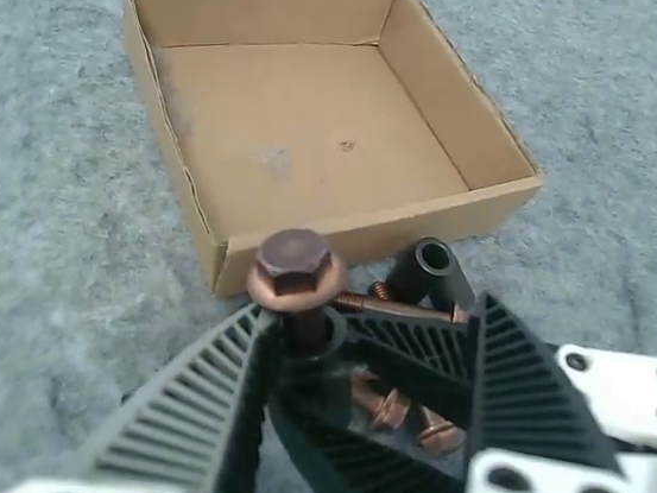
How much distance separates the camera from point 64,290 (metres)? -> about 0.200 metres
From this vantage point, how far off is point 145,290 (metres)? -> about 0.208 metres
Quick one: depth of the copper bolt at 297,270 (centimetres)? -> about 11.2 centimetres
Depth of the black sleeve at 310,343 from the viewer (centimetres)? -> about 12.4 centimetres
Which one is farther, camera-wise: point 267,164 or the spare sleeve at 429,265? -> point 267,164
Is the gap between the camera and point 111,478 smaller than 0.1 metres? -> yes
